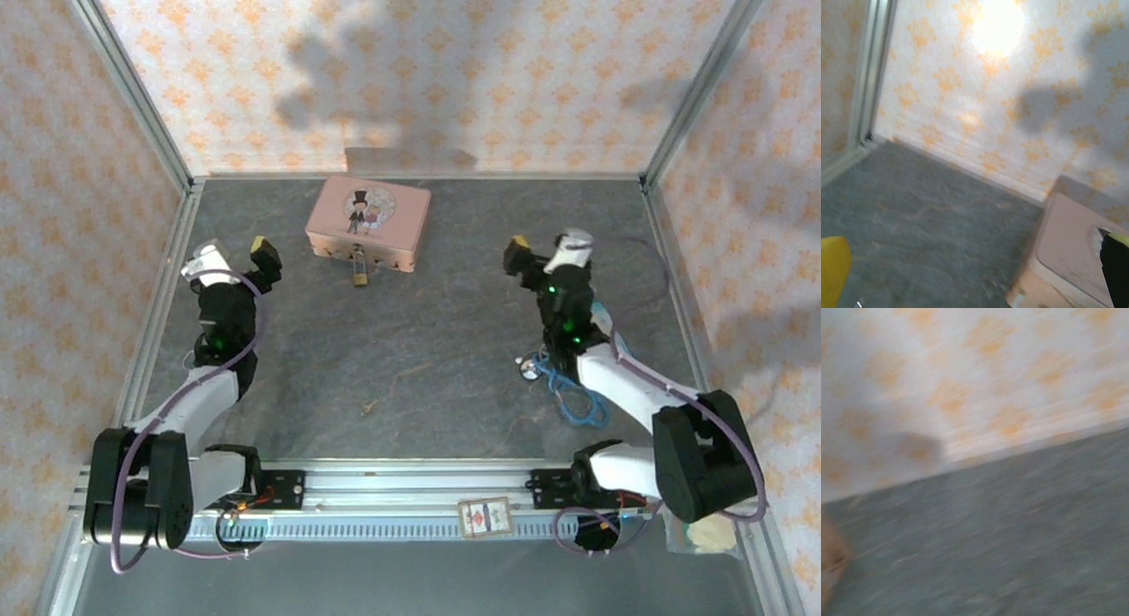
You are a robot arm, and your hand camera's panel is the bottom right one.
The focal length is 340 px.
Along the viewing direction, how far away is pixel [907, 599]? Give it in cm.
34.1 cm
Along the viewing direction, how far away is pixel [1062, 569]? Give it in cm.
32.4 cm
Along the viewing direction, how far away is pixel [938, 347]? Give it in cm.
44.4 cm
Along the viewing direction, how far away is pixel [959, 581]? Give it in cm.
34.3 cm
